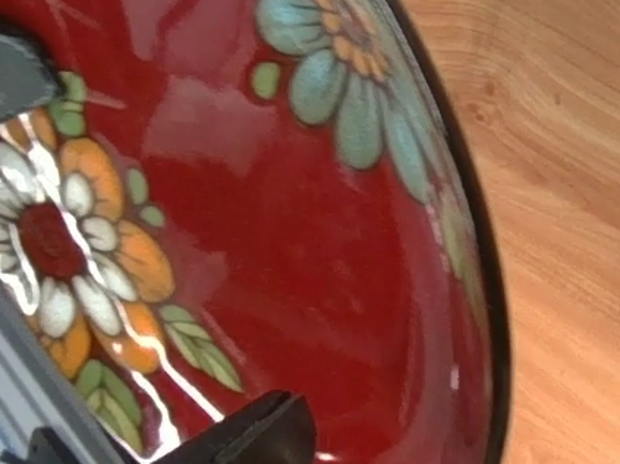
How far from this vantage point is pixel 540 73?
13.30 inches

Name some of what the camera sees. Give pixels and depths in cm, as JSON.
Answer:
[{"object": "plate", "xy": [238, 154], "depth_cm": 17.8}]

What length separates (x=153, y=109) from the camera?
189 millimetres

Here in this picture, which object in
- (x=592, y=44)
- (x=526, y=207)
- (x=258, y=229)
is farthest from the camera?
(x=526, y=207)

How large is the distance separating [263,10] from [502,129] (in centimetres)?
20.8

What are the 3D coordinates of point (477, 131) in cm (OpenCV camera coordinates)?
(6.5, -3.9, 36.2)

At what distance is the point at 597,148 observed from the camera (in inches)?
12.39

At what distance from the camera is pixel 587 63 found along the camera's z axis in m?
0.320

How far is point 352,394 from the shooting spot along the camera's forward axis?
176 mm

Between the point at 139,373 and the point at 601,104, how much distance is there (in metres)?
0.179

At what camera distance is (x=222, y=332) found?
20.3 centimetres

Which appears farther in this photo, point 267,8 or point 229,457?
point 267,8

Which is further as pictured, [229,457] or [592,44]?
[592,44]

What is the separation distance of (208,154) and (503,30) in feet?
0.662

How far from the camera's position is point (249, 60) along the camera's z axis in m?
0.167

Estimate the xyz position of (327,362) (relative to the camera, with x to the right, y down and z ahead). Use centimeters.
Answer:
(0.4, 2.4, 17.9)

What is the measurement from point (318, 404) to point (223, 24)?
0.072 meters

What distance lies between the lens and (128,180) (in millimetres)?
205
